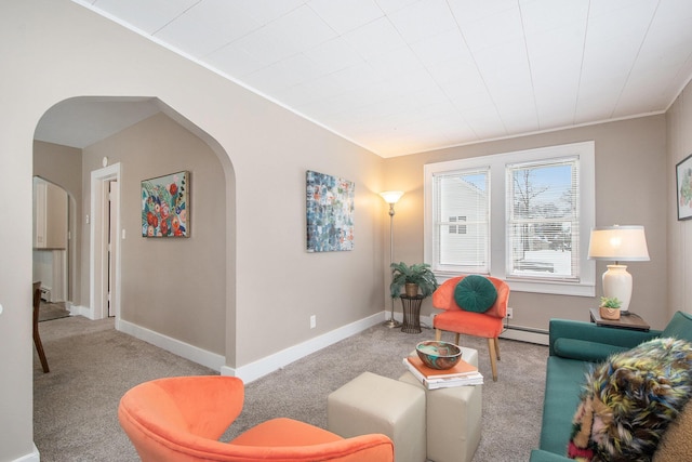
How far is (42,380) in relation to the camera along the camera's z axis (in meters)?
2.66

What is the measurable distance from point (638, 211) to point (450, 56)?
2.60 meters

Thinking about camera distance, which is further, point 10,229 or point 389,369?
point 389,369

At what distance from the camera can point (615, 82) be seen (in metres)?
2.61

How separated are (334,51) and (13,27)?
1668 mm

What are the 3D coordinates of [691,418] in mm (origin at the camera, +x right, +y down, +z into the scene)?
(846, 458, 792)

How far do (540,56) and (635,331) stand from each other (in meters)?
1.92

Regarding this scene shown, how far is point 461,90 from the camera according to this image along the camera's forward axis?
2.75 metres

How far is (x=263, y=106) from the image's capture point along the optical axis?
9.46 ft

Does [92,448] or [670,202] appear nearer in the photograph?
[92,448]

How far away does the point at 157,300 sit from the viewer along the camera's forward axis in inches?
136

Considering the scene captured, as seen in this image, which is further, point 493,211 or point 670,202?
point 493,211

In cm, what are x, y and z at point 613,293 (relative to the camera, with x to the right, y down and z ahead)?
(201, 47, 242)

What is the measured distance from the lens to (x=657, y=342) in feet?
3.64

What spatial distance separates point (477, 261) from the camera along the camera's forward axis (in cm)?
413

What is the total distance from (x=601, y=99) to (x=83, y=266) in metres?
6.52

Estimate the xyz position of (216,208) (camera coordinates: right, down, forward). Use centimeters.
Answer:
(-116, -20, 290)

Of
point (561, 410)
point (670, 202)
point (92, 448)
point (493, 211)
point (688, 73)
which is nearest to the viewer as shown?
point (561, 410)

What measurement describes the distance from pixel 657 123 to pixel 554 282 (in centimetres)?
183

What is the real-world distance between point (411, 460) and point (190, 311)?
2.43 m

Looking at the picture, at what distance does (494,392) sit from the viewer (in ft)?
8.19

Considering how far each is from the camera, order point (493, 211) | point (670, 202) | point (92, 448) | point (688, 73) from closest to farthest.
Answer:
point (92, 448), point (688, 73), point (670, 202), point (493, 211)

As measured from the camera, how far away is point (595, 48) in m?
2.14
